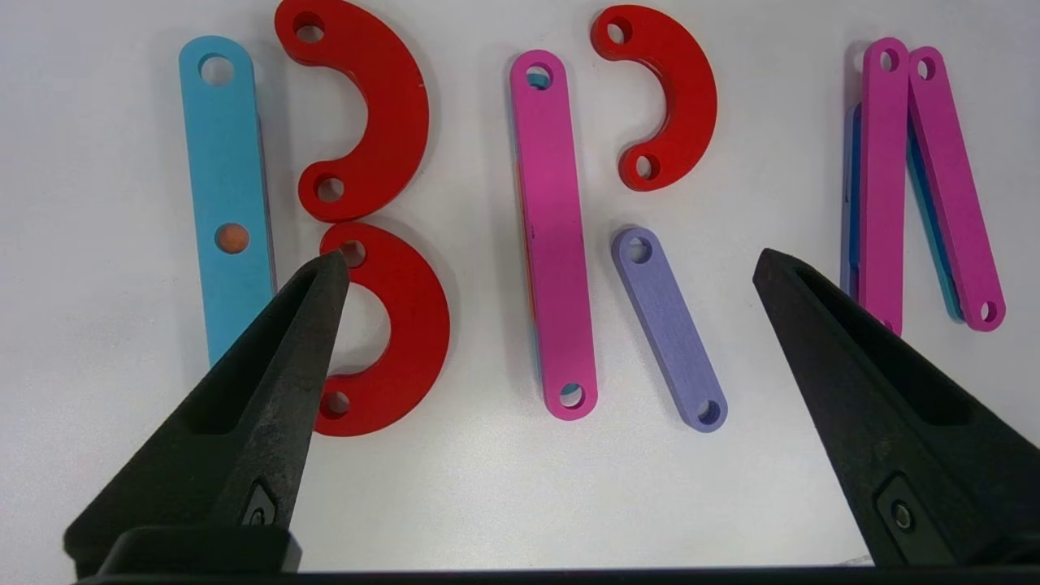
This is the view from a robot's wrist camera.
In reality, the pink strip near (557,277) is 2.1 cm wide.
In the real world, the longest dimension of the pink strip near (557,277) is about 13.3 cm.
